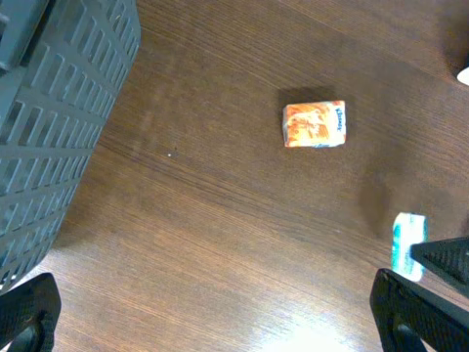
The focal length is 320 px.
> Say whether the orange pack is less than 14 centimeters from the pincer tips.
no
